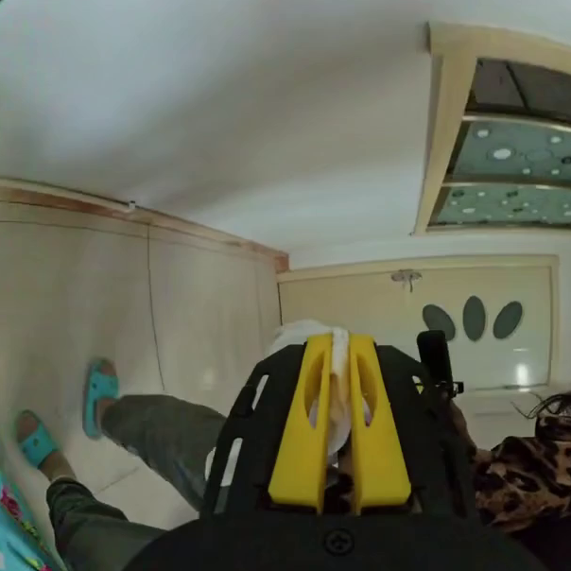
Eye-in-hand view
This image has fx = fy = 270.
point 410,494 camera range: 0.048m
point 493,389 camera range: 1.469m
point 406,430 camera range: 0.065m
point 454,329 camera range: 1.610m
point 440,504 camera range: 0.042m
